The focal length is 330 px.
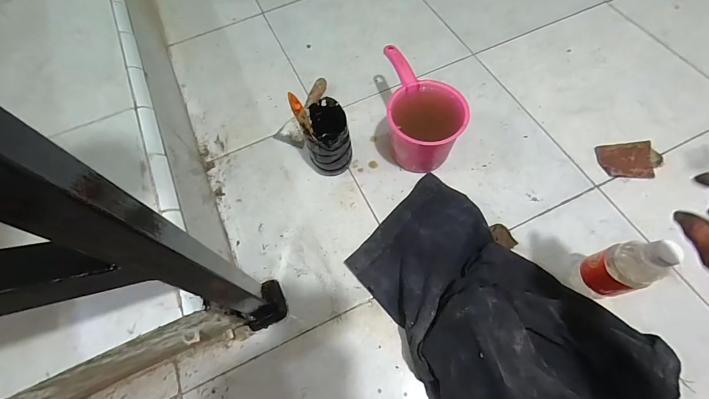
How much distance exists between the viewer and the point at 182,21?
0.93m

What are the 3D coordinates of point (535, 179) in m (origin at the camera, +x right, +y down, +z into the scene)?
(0.353, -0.039, 0.640)

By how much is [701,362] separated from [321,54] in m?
0.90

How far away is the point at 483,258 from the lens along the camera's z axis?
555 mm

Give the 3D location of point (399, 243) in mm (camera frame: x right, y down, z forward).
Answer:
(80, 78, 587)

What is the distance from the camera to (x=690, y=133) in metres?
0.65

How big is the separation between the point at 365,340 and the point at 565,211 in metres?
0.43

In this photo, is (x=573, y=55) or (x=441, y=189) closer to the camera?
(x=441, y=189)

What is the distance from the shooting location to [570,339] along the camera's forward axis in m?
0.48

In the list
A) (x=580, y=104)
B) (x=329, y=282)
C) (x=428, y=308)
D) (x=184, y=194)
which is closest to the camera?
(x=428, y=308)

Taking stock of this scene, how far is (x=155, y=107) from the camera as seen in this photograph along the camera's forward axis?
557 mm

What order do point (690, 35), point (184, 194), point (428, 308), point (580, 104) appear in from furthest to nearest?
point (690, 35)
point (580, 104)
point (184, 194)
point (428, 308)

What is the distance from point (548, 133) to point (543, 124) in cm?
2.7

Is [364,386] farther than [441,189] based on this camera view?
No

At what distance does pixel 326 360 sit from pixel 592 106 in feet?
2.41

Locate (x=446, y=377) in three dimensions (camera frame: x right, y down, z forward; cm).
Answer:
(12.0, 23.2, 43.0)

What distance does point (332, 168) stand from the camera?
640mm

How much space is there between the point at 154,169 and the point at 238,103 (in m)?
0.34

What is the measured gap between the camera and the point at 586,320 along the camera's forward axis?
482mm

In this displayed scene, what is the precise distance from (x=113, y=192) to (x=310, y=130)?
390mm

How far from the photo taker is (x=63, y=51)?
0.58 meters

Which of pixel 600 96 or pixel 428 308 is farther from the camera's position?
pixel 600 96

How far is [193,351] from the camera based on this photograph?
0.53 meters
